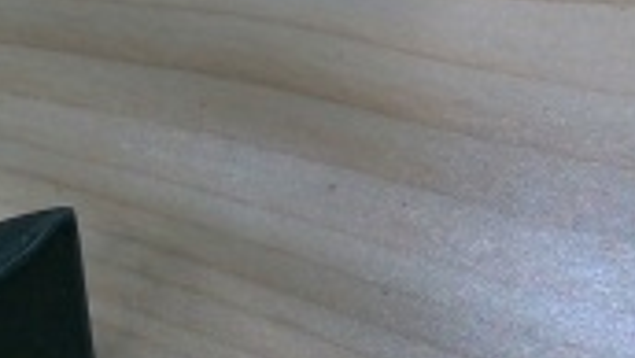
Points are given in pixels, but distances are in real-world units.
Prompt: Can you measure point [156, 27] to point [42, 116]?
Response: approx. 1 in

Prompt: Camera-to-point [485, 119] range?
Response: approx. 6 in

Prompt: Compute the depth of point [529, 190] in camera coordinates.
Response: approx. 5 in

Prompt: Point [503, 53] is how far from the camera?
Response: approx. 6 in

